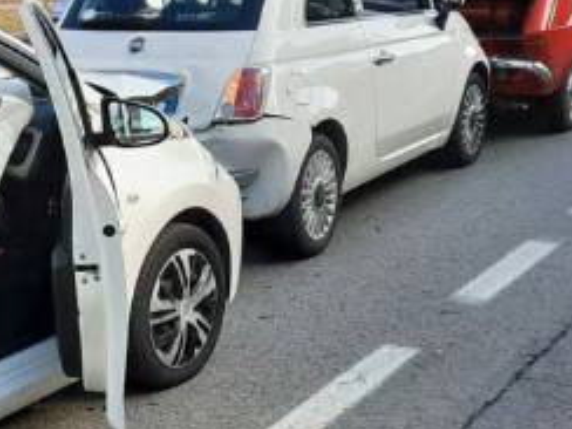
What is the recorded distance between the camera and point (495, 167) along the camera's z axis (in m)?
8.94

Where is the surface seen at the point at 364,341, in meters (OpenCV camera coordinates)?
(0.32, 0.54, 5.46)

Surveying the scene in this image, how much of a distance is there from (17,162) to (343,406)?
59.7 inches

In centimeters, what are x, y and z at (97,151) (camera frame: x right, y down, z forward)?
(-59, -20, 392)

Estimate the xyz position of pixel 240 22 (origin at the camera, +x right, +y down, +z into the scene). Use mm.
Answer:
(-237, -971, 6441)

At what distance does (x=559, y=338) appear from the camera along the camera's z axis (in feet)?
17.9

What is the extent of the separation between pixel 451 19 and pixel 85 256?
503 centimetres

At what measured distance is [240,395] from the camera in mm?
4834

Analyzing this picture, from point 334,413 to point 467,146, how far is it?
4445 millimetres

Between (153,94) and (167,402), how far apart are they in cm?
200

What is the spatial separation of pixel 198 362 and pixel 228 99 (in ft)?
5.72

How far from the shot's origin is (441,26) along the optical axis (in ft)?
26.7

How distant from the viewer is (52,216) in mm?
4272

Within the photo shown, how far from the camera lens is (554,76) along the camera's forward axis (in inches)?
380

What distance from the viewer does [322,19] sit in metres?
6.83

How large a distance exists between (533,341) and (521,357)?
0.21 metres

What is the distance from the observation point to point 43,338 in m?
4.14

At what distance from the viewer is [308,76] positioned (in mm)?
6558
